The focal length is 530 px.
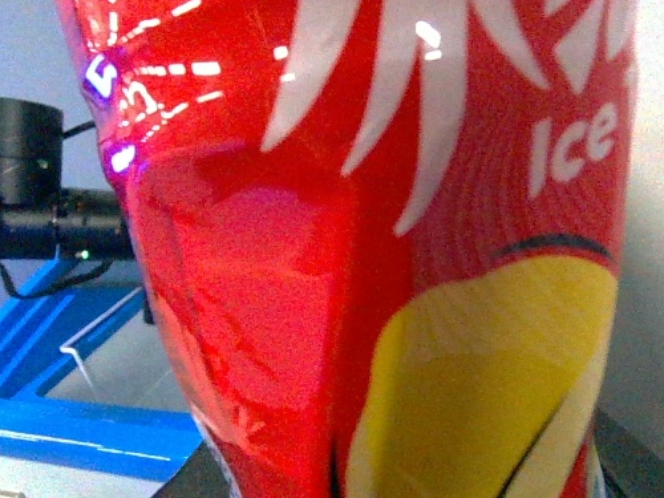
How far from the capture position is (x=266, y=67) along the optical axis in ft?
0.179

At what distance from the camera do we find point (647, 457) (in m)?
0.069

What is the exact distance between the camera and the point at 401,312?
0.059m

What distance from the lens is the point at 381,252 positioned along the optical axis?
57 millimetres

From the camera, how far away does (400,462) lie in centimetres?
6.2

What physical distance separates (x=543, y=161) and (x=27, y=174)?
0.380m

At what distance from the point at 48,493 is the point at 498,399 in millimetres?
478

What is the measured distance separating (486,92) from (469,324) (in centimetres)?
2.6

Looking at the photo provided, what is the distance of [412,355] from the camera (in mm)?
60

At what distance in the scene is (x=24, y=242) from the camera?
364mm

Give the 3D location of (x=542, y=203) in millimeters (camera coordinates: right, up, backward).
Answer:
(25, 5, -60)

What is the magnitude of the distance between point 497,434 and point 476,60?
4.4cm

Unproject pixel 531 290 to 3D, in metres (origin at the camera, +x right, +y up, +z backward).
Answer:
(0.024, -0.005, -0.062)

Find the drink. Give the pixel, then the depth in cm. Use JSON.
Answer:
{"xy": [375, 185], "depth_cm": 5.6}

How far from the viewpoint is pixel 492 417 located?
0.063 m
